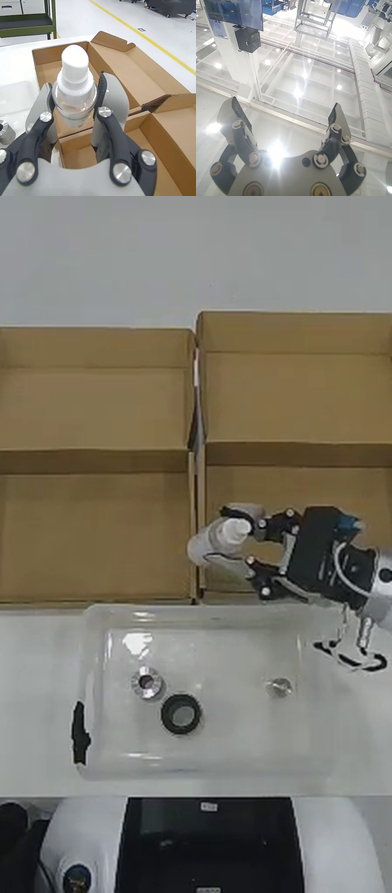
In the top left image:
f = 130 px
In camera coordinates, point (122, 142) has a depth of 7.6 cm.
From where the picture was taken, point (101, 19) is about 228.4 cm away.
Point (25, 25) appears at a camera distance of 101.1 cm.
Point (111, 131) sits 8.1 cm from the camera.
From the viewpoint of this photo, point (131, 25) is 225.7 cm away.
